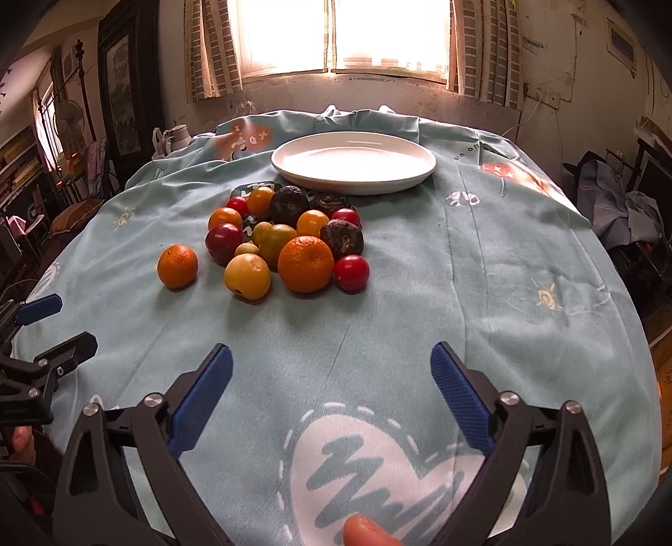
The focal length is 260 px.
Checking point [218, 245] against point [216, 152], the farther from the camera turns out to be point [216, 152].
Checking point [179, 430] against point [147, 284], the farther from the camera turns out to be point [147, 284].
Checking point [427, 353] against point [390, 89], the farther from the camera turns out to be point [390, 89].
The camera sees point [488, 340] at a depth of 162 mm.
